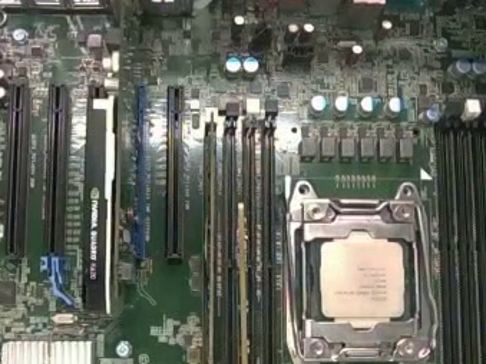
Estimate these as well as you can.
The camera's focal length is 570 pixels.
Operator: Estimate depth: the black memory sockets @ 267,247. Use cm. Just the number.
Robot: 29.3
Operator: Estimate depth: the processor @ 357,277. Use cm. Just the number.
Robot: 28.9
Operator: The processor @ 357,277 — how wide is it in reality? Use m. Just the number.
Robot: 0.044
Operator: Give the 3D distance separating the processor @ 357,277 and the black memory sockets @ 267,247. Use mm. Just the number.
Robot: 48
